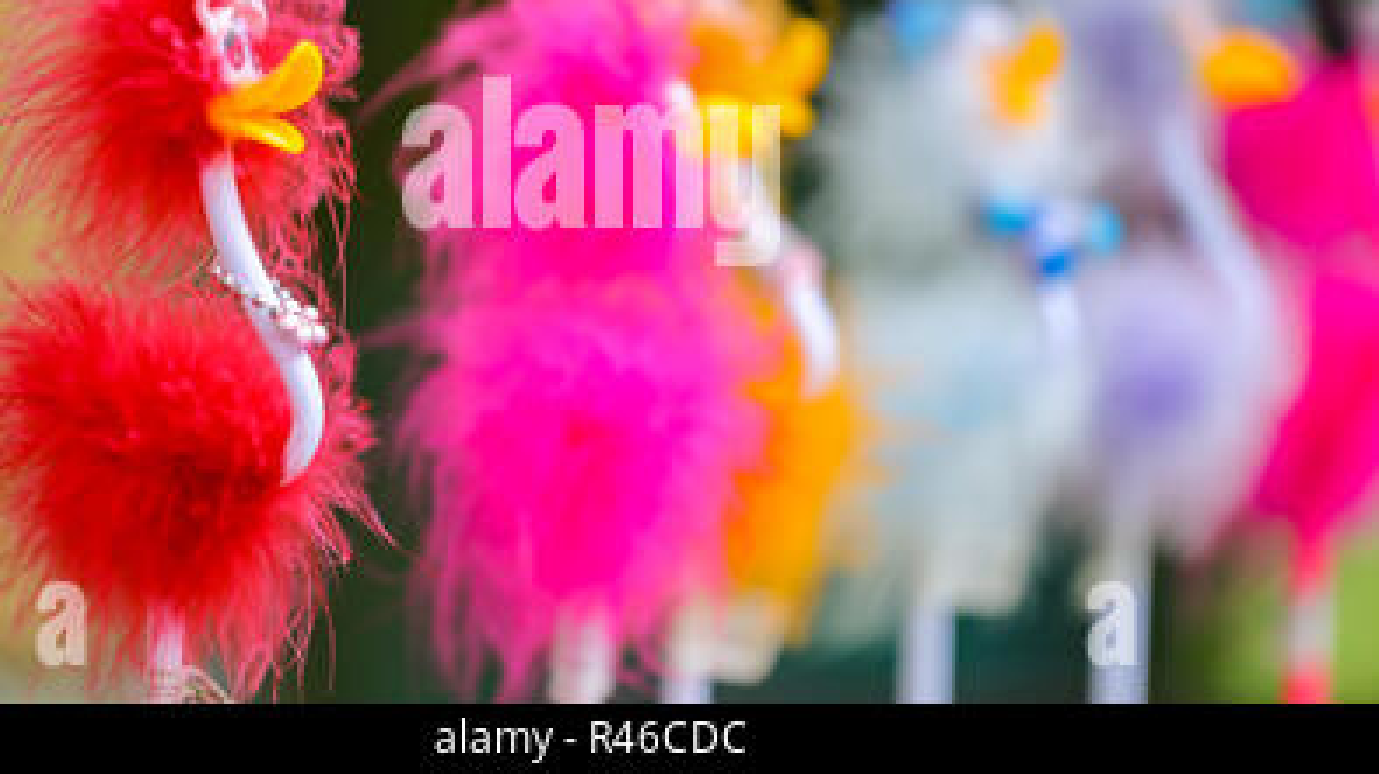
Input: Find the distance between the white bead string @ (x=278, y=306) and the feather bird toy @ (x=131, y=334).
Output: 3.3 cm
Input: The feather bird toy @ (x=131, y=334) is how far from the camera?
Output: 55.6 cm
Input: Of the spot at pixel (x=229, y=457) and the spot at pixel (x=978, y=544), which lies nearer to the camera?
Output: the spot at pixel (x=229, y=457)
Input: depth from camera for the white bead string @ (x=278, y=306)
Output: 54.3 cm
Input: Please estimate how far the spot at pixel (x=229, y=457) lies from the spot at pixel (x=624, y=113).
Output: 11.6 cm
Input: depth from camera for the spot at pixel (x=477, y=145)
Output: 60.9 cm
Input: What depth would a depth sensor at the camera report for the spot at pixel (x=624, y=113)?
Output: 60.6 cm
